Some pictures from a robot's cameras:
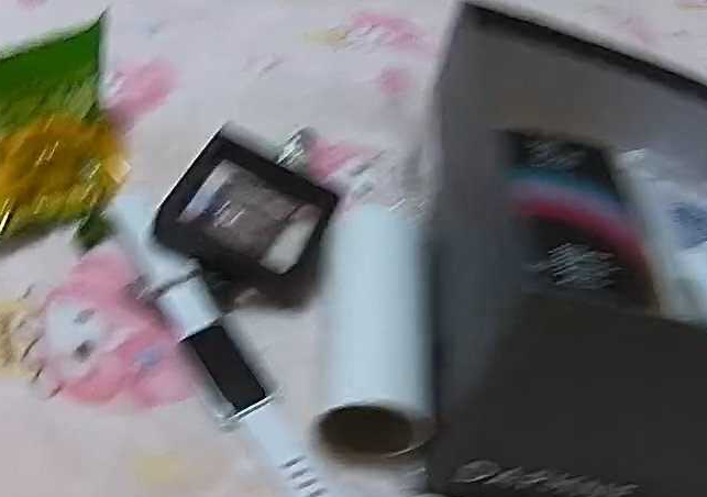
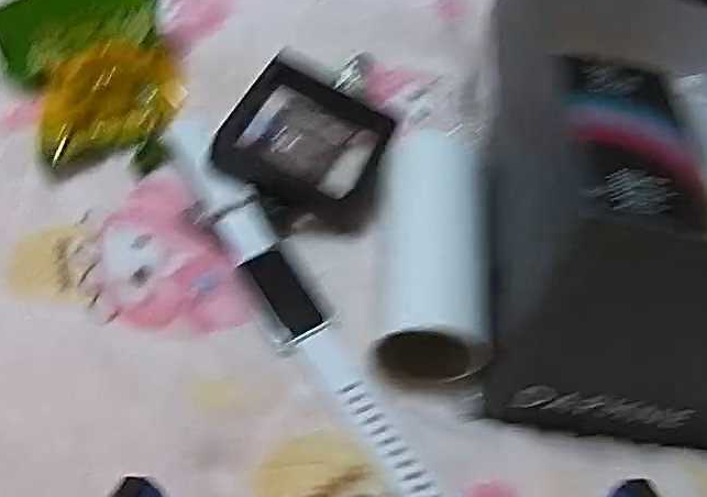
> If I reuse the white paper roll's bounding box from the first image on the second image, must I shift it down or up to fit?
up
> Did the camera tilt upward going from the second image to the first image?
yes
